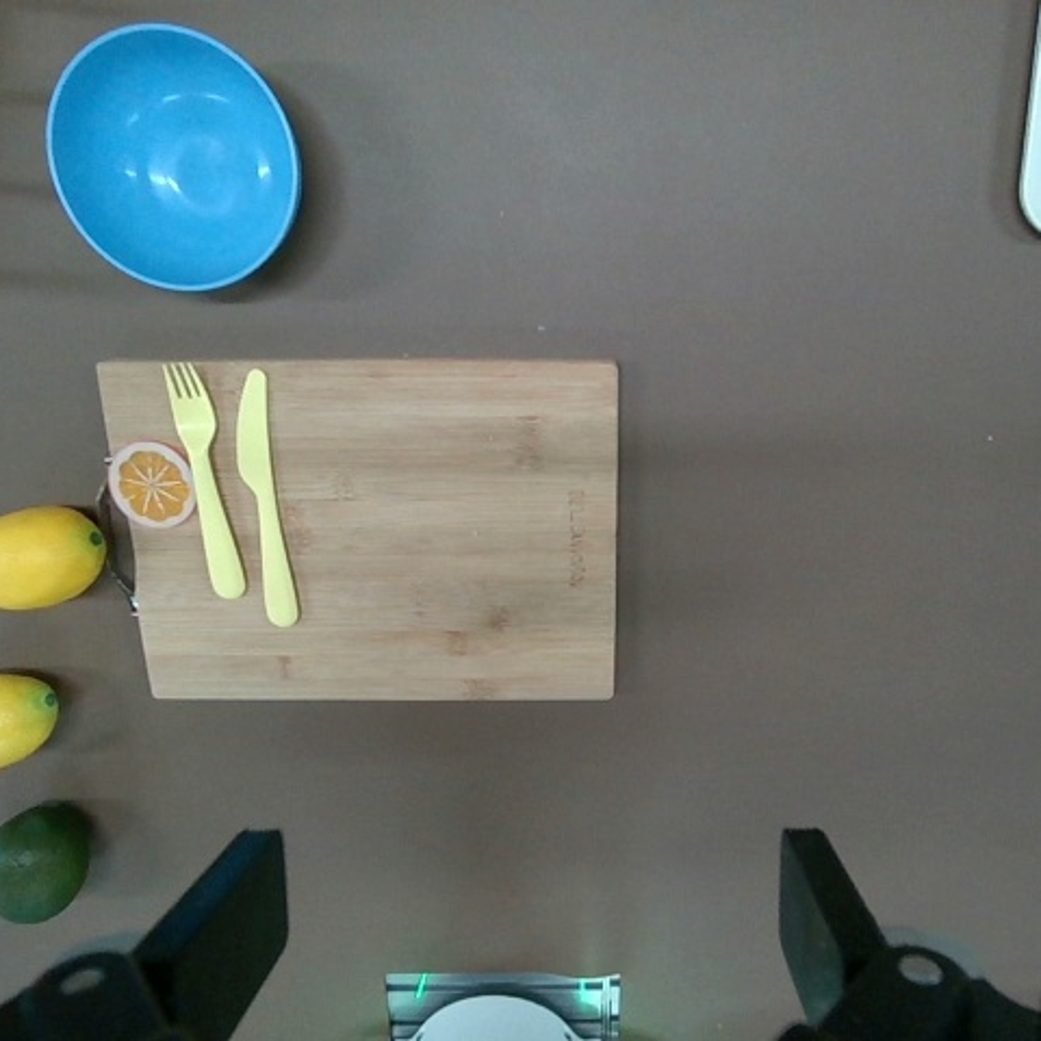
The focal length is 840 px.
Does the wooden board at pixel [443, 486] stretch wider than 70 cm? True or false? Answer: False
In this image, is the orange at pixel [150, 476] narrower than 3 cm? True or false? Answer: False
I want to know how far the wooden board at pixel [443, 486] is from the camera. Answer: It's roughly 55.3 cm from the lens.
